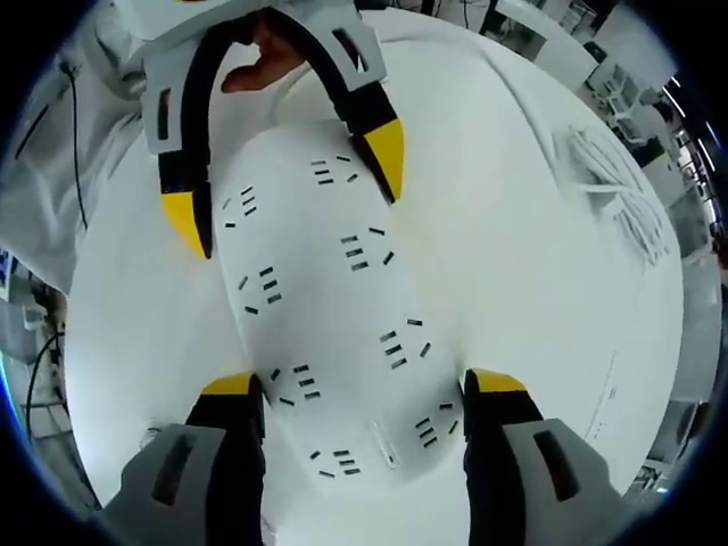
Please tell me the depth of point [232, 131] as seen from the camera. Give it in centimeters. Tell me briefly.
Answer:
Along the camera's viewing axis, point [232, 131] is 14.9 centimeters out.
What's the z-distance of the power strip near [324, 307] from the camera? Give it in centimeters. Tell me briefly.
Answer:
The depth of the power strip near [324, 307] is 10.1 centimeters.
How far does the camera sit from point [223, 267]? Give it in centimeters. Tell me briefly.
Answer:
Looking through the camera, point [223, 267] is about 10.9 centimeters away.
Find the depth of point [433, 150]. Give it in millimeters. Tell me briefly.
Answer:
The depth of point [433, 150] is 152 millimeters.
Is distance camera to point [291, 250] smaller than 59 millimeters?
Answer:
No.
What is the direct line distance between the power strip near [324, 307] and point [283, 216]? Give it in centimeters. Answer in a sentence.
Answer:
In the real scene, the power strip near [324, 307] and point [283, 216] are separated by 4.7 centimeters, point to point.
